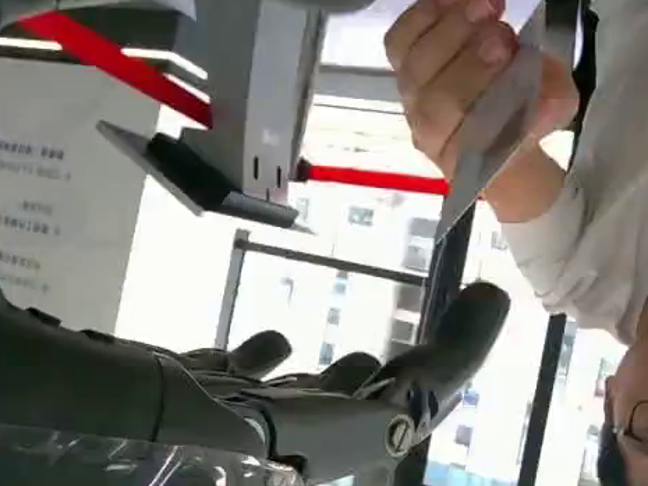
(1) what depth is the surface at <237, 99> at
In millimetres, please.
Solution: 1108 mm
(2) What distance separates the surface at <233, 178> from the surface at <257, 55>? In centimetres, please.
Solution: 23.8 cm
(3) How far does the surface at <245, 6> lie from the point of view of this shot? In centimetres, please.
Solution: 112.7 cm
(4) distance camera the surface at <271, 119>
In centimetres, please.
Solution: 117.3 cm
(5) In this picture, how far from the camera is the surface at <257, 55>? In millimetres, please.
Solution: 1118 mm
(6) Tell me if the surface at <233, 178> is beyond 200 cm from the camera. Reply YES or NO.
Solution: NO
